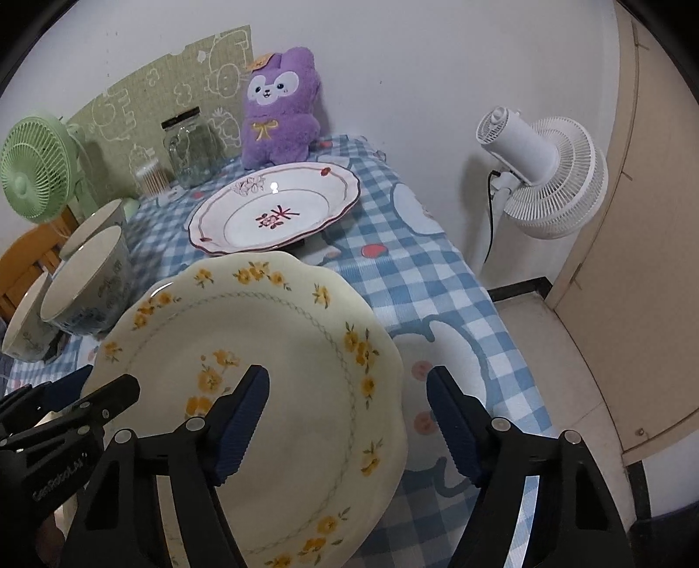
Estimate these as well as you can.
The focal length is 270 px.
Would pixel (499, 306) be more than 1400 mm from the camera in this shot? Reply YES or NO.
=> NO
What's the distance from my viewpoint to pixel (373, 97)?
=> Looks like 415 mm.
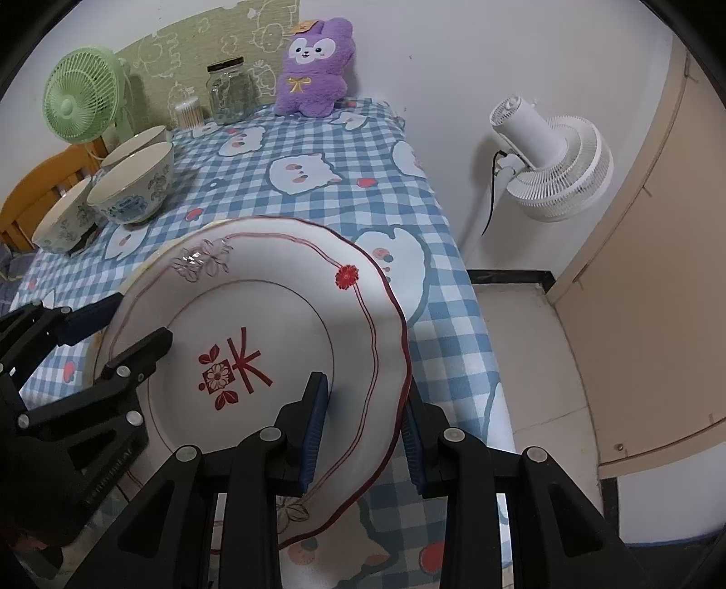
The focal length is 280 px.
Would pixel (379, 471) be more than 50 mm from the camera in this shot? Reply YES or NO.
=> YES
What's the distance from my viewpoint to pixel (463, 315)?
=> Looks like 197 mm.
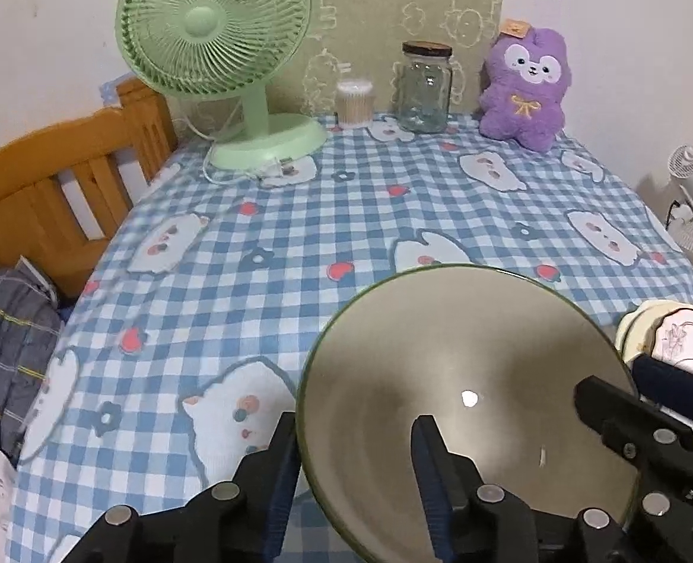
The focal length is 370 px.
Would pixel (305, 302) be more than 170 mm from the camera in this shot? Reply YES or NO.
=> YES
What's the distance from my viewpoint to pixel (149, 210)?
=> Looks like 399 mm.
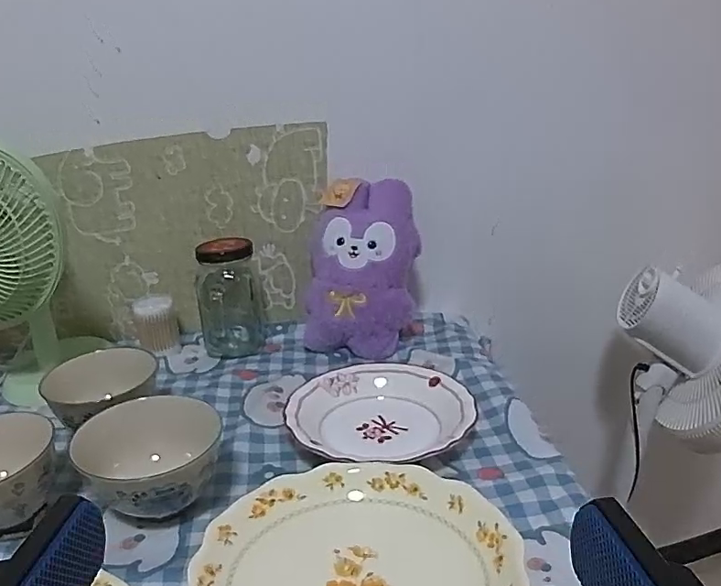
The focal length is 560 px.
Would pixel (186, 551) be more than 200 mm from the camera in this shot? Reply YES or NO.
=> YES
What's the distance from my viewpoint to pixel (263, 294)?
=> Looks like 771 mm.
